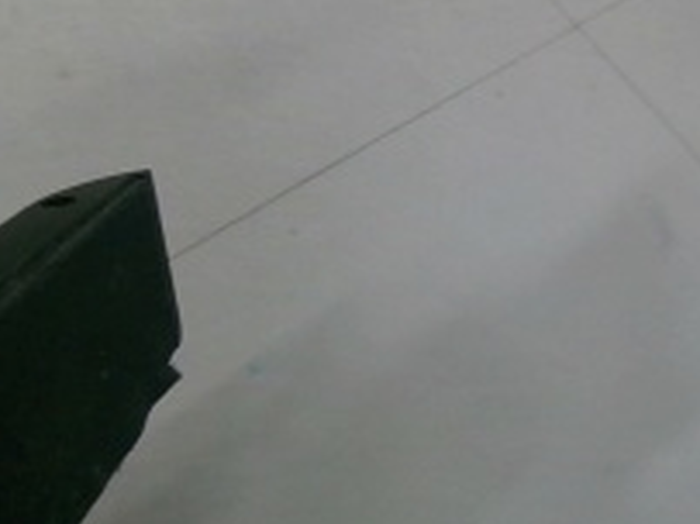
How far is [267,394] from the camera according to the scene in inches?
4.94

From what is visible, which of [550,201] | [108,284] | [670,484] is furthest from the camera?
[550,201]

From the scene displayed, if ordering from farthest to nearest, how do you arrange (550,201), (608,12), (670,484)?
(608,12)
(550,201)
(670,484)

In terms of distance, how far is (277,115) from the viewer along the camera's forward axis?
0.482 ft

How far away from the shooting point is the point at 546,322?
13.1 cm

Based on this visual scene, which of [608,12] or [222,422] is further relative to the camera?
[608,12]

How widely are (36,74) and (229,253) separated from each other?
0.050 metres

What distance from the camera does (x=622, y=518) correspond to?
118 mm

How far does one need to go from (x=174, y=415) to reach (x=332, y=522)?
0.030m

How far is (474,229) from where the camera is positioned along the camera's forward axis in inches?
5.45

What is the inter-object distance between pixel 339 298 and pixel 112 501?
0.046 metres

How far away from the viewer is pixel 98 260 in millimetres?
75

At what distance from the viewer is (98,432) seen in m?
0.076

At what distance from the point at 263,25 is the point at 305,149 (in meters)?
0.030

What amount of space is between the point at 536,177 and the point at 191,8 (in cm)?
7.6

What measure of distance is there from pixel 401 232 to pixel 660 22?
0.267 ft

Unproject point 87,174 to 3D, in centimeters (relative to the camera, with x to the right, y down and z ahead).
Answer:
(-4.4, -1.5, 14.1)

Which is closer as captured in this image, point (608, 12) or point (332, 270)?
point (332, 270)

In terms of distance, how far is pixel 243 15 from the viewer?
156 mm

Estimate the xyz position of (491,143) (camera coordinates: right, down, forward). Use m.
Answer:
(0.028, -0.024, 0.146)

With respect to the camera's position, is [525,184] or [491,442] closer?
[491,442]

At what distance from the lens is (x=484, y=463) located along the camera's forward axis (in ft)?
0.398

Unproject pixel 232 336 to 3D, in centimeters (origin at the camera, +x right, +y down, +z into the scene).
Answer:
(-1.8, 1.2, 12.9)
